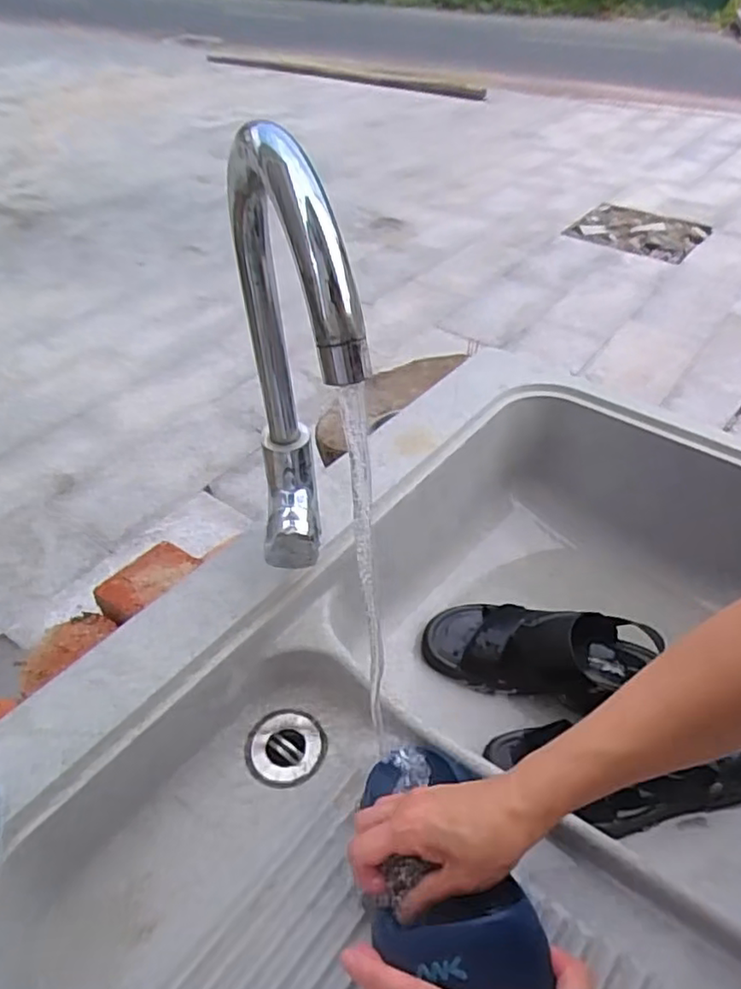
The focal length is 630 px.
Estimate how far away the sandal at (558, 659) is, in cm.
68.3
